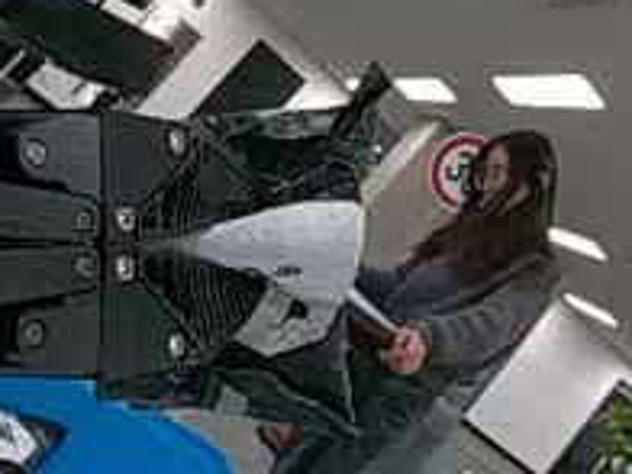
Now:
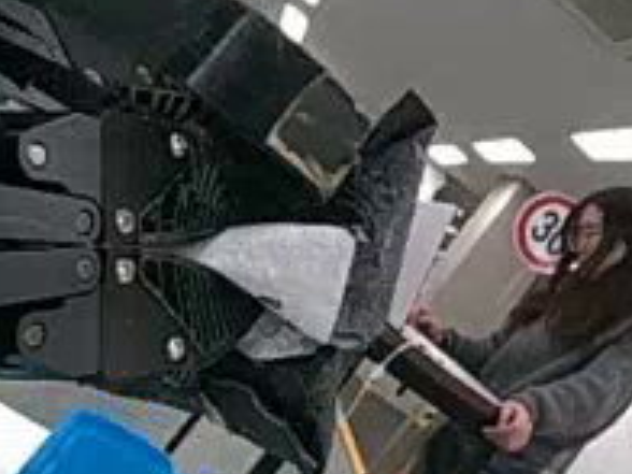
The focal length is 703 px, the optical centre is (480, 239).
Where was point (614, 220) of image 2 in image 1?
[519, 162]
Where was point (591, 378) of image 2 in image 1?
[487, 311]
